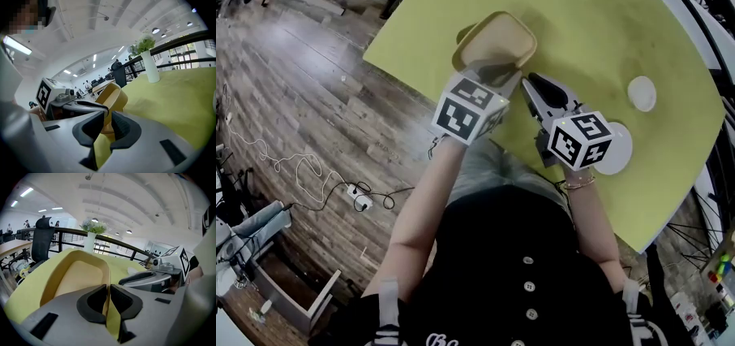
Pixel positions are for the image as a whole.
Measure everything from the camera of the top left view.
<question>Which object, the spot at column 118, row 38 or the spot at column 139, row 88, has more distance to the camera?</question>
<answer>the spot at column 118, row 38</answer>
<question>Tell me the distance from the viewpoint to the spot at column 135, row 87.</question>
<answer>0.410 m</answer>
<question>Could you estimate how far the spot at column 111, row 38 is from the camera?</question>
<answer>2.316 m</answer>
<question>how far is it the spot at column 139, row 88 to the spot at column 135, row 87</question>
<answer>0.054 m</answer>
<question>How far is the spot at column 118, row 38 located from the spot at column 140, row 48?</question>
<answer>3.475 m</answer>
